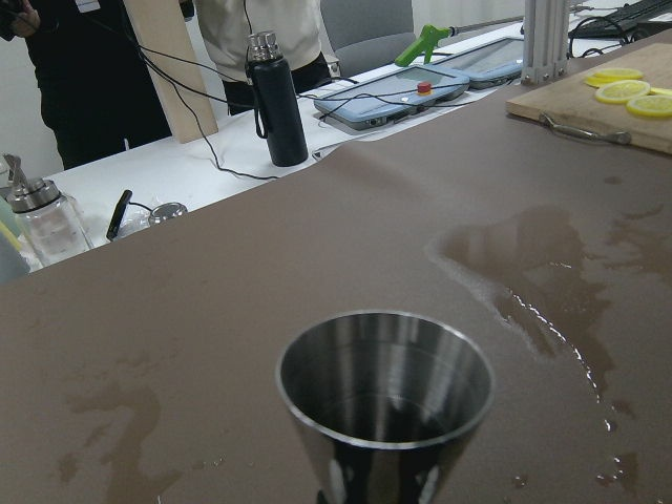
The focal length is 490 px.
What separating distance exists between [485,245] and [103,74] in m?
1.33

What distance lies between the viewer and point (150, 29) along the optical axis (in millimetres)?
1002

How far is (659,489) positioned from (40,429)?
1.205 feet

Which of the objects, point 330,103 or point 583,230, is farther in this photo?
point 330,103

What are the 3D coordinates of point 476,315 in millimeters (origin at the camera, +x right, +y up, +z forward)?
(100, -43, 349)

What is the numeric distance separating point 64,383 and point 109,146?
127.1cm

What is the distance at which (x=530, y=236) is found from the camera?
418 mm

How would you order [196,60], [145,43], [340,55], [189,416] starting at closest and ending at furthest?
1. [189,416]
2. [145,43]
3. [196,60]
4. [340,55]

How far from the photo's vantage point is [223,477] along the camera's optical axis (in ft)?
0.91

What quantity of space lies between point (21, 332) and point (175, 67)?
2.580 feet

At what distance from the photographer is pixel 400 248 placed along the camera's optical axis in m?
0.44

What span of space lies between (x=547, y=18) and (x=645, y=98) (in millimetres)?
205

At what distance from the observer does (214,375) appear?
343 millimetres

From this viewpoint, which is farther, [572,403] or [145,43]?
[145,43]

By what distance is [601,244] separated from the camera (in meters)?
0.39

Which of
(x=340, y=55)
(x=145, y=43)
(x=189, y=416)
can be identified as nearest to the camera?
(x=189, y=416)

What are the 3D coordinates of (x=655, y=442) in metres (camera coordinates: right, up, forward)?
(0.165, -0.097, 0.251)

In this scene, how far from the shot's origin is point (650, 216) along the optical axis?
1.353 ft

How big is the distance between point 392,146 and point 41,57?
117.4 cm

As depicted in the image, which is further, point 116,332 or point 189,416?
point 116,332

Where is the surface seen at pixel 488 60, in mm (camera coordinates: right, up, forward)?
(367, 470, 1178)

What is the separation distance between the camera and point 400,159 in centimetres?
59.4

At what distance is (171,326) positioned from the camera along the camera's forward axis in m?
0.40
